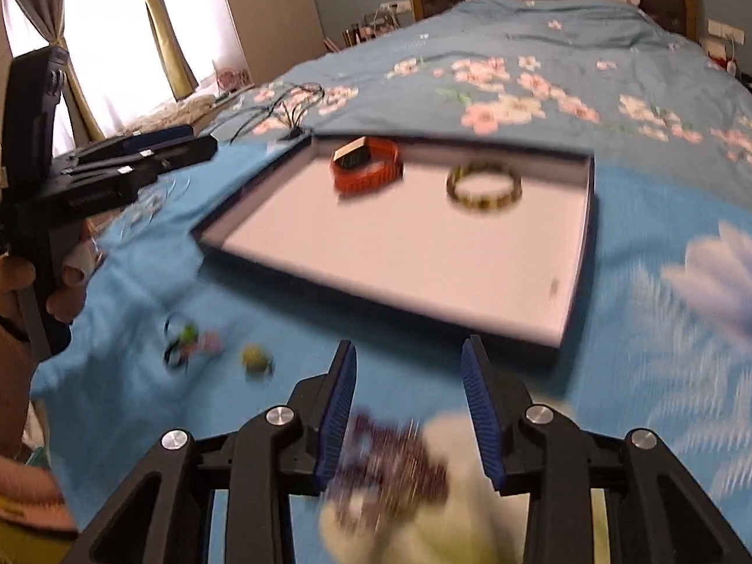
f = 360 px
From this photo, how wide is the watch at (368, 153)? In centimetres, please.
6.6
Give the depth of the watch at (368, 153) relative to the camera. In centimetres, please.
34.6
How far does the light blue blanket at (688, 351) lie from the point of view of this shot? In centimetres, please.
15.0
